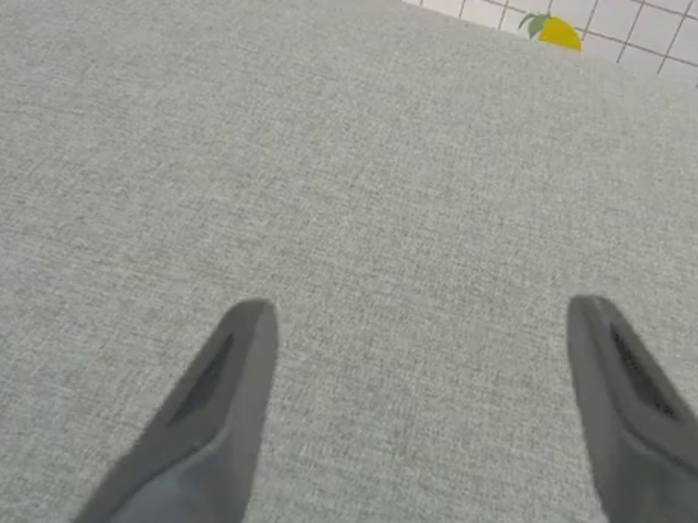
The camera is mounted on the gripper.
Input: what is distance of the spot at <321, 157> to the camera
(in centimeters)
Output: 25.7 cm
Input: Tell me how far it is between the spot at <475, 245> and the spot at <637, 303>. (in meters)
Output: 0.053 m
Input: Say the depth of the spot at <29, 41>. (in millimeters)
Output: 297 mm
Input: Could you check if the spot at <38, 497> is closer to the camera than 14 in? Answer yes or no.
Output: yes
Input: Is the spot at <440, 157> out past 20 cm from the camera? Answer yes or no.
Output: yes
